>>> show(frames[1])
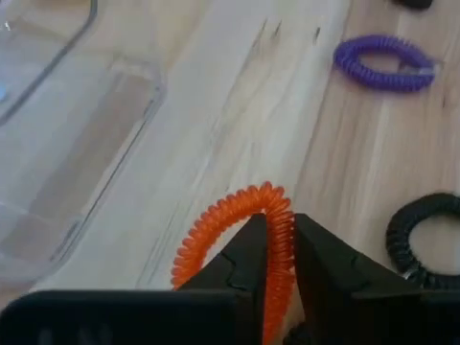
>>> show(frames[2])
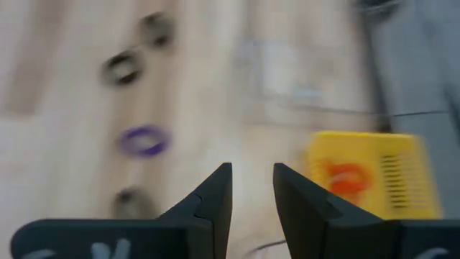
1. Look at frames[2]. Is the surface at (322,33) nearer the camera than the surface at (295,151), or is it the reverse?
the surface at (295,151)
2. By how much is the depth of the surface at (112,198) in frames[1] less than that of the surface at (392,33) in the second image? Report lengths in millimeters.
261 millimeters
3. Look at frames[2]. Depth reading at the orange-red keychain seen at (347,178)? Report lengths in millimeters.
328 millimeters
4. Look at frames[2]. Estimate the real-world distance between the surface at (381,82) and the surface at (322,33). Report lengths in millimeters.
130 millimeters
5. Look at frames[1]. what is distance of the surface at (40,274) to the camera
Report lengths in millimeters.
147 millimeters
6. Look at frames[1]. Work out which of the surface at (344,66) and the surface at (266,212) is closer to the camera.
the surface at (266,212)
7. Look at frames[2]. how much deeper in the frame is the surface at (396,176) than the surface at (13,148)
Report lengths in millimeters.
55 millimeters
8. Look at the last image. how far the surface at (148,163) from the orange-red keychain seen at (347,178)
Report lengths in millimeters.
271 millimeters
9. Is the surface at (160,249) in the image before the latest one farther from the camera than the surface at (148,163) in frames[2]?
no
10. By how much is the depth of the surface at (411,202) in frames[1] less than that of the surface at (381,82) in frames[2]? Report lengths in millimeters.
245 millimeters
